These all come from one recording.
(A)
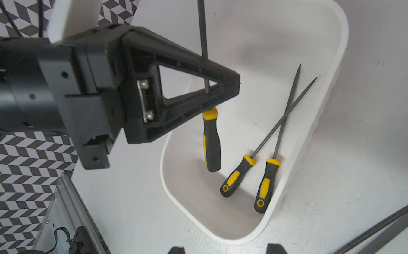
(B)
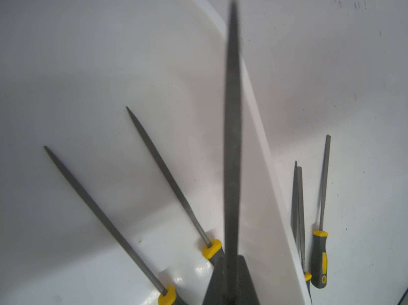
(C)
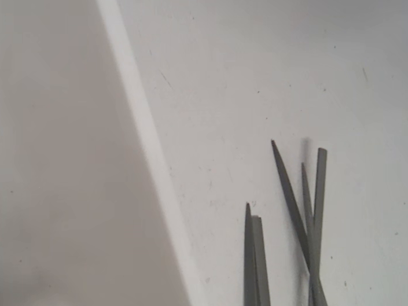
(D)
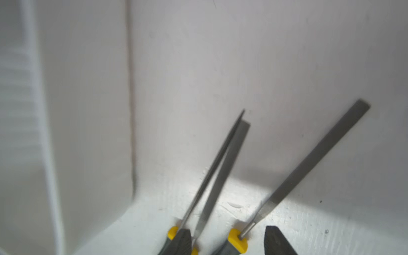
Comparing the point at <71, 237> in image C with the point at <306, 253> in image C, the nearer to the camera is the point at <71, 237> in image C.
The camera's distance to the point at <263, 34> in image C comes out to 25.3 cm.
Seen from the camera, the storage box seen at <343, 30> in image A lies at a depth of 17.8 cm.
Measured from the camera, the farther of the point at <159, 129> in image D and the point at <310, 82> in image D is the point at <159, 129> in image D.
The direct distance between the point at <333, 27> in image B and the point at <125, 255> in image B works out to 36.0 cm.
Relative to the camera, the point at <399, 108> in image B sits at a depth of 31.1 cm.
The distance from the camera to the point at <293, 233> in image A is 21.4 cm.
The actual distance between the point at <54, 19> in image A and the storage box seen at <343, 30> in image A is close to 21.0 cm.
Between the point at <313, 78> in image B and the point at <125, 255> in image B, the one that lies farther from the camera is the point at <313, 78> in image B.
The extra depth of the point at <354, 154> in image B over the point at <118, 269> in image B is 12.1 cm.
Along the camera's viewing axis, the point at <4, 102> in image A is 11.4 cm out.
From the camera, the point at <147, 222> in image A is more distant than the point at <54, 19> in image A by 24.1 cm.
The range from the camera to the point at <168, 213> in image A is 32.0 cm.
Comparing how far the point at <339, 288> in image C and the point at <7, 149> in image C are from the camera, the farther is the point at <339, 288> in image C.
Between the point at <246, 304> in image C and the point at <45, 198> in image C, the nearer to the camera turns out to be the point at <45, 198> in image C.
